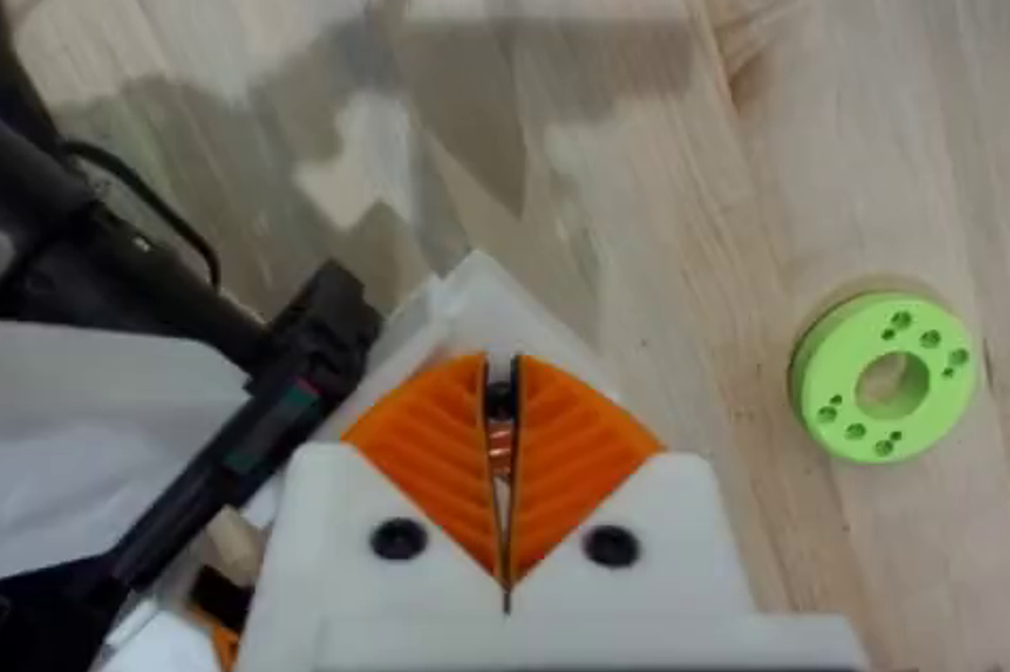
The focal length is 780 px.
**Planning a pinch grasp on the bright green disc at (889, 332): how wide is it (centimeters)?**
8.8 centimetres

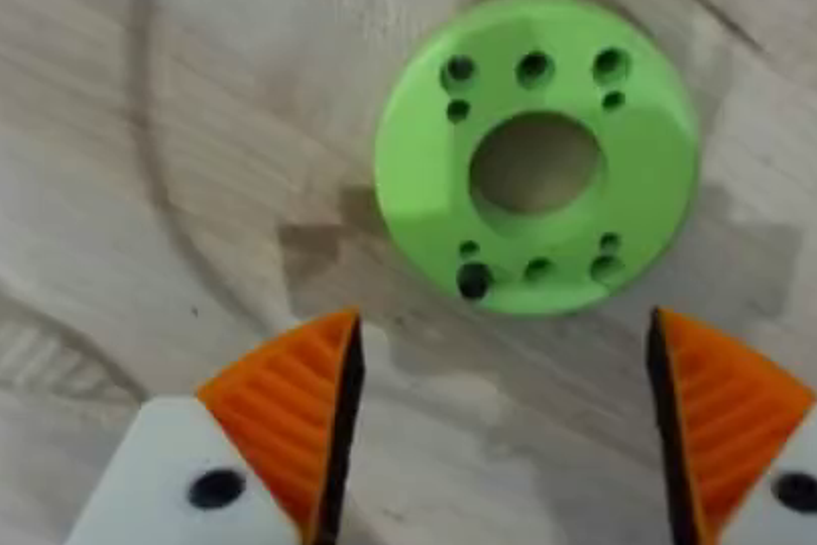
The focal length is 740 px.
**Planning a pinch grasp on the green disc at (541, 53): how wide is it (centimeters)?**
8.6 centimetres

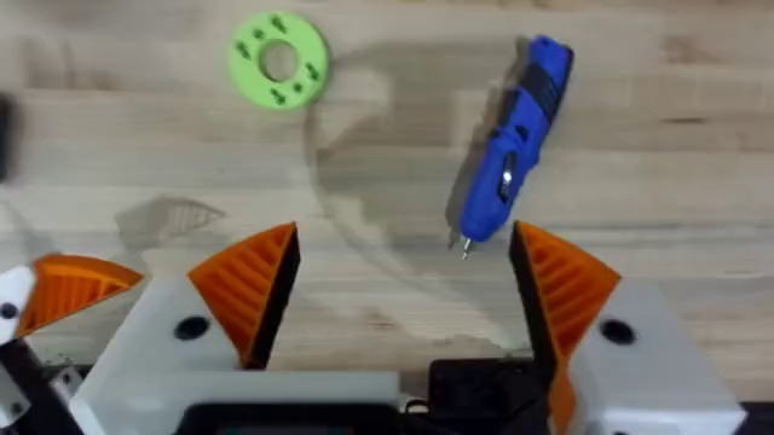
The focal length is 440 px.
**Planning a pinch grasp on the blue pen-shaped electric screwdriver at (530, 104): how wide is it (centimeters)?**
5.1 centimetres

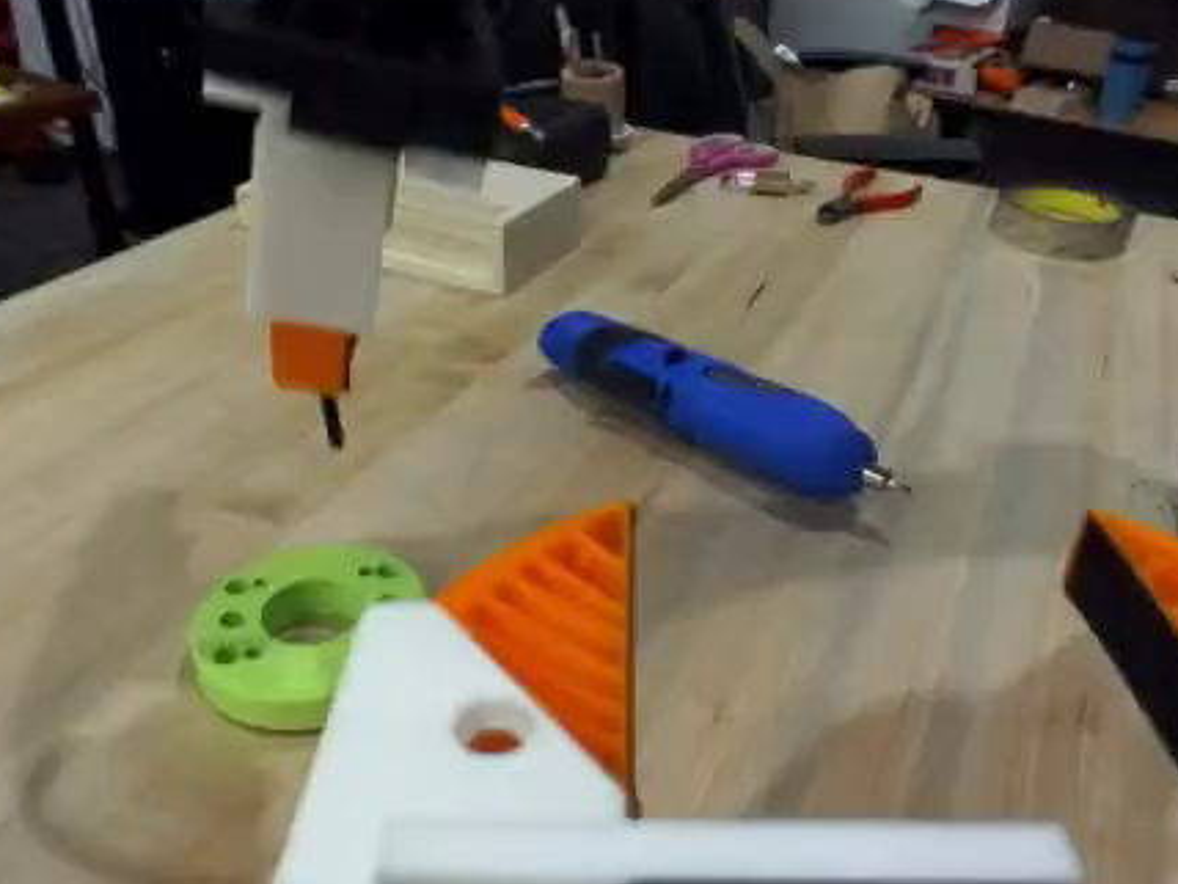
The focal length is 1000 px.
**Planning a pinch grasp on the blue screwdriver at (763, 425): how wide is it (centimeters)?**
4.4 centimetres

